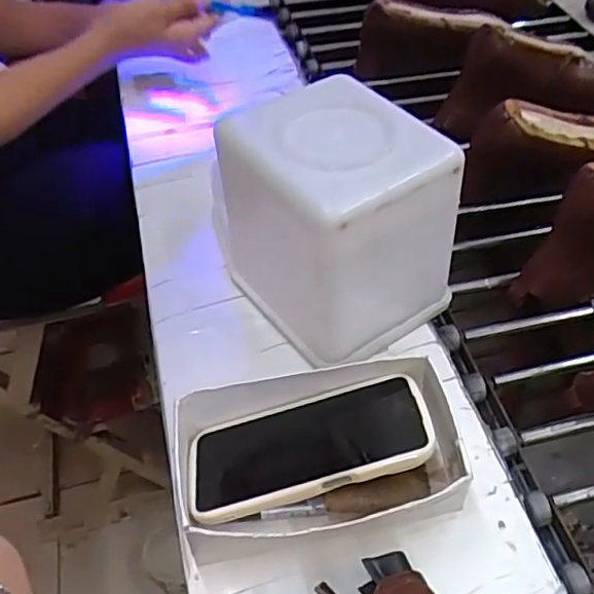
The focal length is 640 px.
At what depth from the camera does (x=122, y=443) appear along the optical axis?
114.7 cm

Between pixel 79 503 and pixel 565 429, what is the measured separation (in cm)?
108.0

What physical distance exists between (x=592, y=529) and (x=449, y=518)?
0.902 ft

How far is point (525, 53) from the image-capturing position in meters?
0.778

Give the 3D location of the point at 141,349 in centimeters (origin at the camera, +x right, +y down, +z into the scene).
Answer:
(-27.8, 9.7, 117.7)

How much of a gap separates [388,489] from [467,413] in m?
0.106

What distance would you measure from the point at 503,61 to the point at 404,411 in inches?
20.06

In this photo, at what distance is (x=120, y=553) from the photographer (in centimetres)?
127.7

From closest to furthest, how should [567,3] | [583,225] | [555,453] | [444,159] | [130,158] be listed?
[444,159], [583,225], [555,453], [130,158], [567,3]

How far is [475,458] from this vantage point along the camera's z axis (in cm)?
45.9

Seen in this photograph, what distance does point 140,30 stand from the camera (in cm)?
66.7

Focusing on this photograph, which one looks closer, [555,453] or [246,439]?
[246,439]

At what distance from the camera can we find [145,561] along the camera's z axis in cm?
115.1

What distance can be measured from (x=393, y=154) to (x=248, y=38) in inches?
19.61

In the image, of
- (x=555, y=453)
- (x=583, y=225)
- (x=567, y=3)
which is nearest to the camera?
(x=583, y=225)

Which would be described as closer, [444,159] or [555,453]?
[444,159]

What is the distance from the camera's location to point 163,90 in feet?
2.717

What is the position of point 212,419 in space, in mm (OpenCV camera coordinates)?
(-61, 90, 471)

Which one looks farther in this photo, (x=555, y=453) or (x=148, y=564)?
(x=148, y=564)

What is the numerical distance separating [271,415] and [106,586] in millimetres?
976

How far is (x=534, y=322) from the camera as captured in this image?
1.984 ft

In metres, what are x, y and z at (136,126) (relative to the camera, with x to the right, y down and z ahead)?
(-0.191, -0.203, 0.797)

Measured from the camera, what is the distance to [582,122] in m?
0.703
